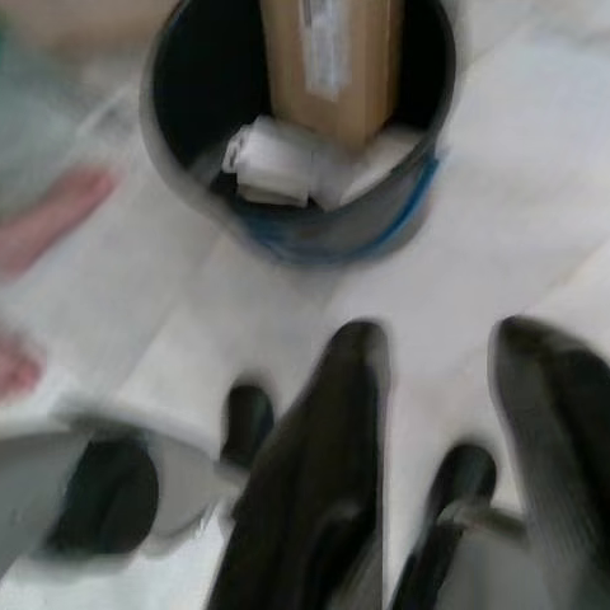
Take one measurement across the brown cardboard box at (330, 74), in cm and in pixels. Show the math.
True size ≈ 12.8 cm
Edges: (270, 74), (397, 74)
Size in pixels = 397 - 270 = 127 px
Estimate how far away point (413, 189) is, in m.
0.502
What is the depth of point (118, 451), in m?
0.321
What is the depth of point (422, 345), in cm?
65.9
